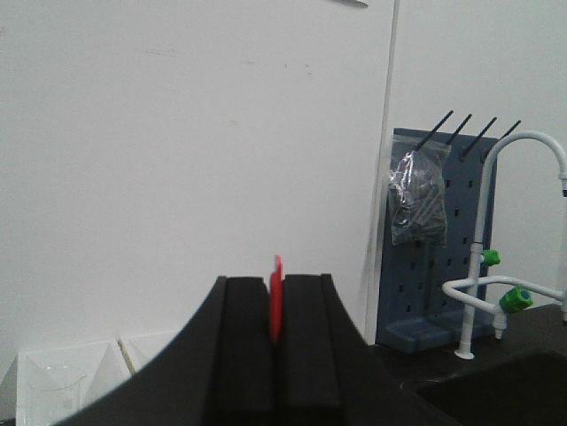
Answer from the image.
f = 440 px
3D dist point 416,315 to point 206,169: 28 inches
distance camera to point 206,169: 34 inches
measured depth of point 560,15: 54 inches
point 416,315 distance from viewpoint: 47 inches
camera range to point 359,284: 44 inches
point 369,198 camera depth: 43 inches
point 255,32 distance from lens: 35 inches
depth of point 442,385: 38 inches
